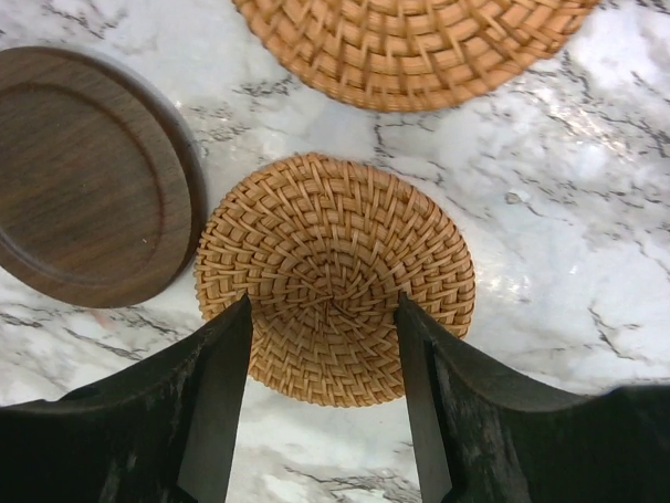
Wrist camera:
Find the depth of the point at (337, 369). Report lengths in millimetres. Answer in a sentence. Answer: In camera coordinates, the point at (337, 369) has a depth of 162 mm.
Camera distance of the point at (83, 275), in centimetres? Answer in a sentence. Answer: The distance between the lens and the point at (83, 275) is 16.0 cm.
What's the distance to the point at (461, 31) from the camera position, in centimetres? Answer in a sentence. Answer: The point at (461, 31) lies at roughly 11.5 cm from the camera.
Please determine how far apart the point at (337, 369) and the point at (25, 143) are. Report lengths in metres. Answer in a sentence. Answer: Going straight from the point at (337, 369) to the point at (25, 143) covers 0.131 m.
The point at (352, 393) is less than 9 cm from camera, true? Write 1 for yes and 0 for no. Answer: 0
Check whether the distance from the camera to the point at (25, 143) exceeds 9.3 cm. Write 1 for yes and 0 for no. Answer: 1
